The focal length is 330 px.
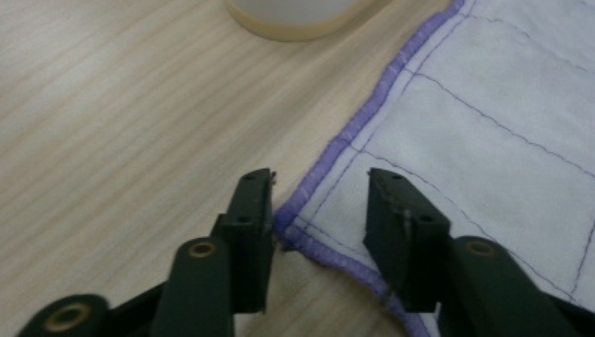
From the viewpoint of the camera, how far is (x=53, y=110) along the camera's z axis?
0.132 m

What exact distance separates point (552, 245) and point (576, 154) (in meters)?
0.040

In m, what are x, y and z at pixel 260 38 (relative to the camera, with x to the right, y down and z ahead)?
(-0.017, -0.059, 0.148)

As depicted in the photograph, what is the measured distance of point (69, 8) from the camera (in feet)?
0.511

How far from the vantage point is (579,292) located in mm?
104

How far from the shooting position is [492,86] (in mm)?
136

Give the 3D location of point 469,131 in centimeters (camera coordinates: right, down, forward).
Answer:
(6.7, -1.4, 12.8)

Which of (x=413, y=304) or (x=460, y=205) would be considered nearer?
(x=413, y=304)

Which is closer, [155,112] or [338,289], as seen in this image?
[338,289]

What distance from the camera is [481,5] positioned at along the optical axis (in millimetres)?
155

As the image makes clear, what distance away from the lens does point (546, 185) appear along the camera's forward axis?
11.9cm

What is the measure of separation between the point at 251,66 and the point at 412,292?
0.109m

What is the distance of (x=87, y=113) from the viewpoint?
13.2 cm

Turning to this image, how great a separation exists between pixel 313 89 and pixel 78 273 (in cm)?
10.8

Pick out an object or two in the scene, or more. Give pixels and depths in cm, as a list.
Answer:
- cloth [502,127]: 12.9 cm

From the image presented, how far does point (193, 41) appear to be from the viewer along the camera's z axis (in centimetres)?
14.7

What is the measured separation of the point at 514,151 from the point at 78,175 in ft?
0.541
